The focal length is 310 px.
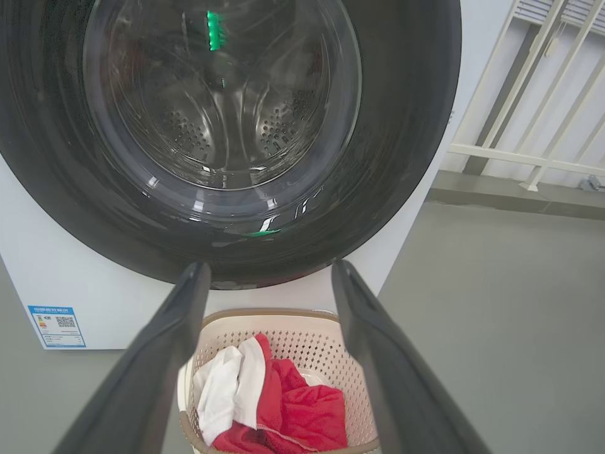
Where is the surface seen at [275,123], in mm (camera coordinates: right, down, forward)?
(-38, -142, 422)

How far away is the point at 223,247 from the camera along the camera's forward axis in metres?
0.428

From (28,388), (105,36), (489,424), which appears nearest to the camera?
(105,36)

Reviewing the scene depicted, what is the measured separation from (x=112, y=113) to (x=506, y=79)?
151.4cm

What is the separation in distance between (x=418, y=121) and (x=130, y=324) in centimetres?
51.2

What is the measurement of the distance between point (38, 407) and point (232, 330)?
0.313 meters

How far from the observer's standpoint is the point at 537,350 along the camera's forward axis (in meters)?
0.864

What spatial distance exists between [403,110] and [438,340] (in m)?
0.622

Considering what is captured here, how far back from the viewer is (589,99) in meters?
1.379

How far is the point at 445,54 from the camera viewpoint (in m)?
0.337

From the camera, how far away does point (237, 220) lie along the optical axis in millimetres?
436

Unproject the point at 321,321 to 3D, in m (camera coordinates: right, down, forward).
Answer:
(0.034, 0.170, 0.546)

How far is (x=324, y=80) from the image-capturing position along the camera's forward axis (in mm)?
389

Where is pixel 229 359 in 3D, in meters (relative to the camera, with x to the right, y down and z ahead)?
(-0.106, 0.194, 0.428)

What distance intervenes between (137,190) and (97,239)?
0.256ft

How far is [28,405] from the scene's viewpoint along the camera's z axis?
0.391 meters

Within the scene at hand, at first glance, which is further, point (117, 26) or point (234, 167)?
point (234, 167)

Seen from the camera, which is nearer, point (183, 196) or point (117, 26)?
point (117, 26)

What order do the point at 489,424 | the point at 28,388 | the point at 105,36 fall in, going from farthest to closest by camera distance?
the point at 489,424 → the point at 28,388 → the point at 105,36

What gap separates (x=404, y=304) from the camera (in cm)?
85.5

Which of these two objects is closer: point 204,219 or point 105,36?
point 105,36

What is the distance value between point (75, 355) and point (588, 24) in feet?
6.020

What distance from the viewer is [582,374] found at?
839 millimetres
